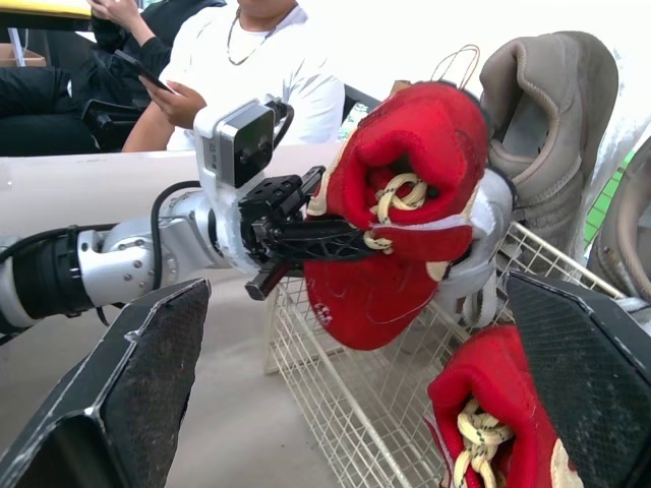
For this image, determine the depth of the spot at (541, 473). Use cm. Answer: 14.7 cm.
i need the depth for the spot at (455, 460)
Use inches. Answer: Its depth is about 6.7 in.
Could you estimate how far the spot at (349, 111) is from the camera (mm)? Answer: The camera is 918 mm from the spot at (349, 111).
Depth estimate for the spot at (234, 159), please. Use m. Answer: Maybe 0.225 m.
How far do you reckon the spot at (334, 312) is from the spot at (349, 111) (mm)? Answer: That's roughly 767 mm.
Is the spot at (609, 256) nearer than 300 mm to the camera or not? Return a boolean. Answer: True
